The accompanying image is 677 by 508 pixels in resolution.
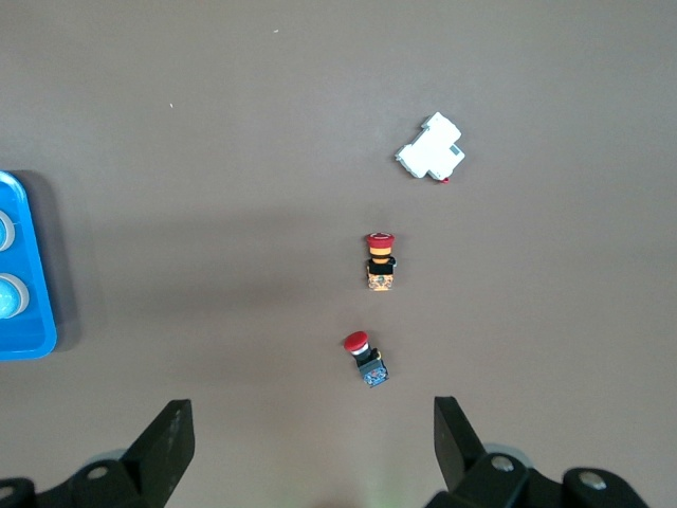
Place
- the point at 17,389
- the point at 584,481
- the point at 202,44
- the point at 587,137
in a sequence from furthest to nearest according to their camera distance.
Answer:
the point at 17,389, the point at 587,137, the point at 202,44, the point at 584,481

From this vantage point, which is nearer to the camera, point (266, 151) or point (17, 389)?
point (266, 151)

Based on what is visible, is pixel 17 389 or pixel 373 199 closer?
pixel 373 199

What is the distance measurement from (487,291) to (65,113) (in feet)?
2.069

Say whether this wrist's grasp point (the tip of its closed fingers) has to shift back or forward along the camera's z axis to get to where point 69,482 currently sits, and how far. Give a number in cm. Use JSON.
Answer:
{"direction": "back", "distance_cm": 6.3}

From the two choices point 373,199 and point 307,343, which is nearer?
point 373,199

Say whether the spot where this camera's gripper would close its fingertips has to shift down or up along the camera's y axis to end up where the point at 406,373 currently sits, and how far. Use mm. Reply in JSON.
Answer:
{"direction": "down", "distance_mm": 121}

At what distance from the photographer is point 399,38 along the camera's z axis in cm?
52.5

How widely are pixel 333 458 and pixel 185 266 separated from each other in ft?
1.264

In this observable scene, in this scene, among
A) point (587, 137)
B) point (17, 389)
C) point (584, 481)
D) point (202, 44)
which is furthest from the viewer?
point (17, 389)

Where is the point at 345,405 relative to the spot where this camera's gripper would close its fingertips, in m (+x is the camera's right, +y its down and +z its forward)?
(0.018, 0.175, 0.475)

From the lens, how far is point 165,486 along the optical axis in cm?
12.5

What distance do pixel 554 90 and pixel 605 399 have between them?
1.583 feet

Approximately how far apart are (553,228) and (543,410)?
11.58 inches

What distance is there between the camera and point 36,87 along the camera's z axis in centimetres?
52.6

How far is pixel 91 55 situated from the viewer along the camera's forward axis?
520 millimetres

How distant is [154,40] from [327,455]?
65.0cm

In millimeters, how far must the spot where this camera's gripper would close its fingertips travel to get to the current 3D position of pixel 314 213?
425

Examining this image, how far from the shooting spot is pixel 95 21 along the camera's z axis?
1.678 ft

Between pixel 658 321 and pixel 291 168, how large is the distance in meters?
0.598

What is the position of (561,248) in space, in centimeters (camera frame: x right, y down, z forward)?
(32.0, -1.1, 59.1)

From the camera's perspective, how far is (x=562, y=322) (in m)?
0.616

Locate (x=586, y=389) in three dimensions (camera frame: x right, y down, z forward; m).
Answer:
(0.389, 0.213, 0.643)

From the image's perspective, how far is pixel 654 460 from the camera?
2.216 feet

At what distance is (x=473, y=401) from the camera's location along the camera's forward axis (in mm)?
643

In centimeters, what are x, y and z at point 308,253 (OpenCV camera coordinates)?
(-4.6, -0.3, 58.4)

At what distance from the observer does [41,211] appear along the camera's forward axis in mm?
560
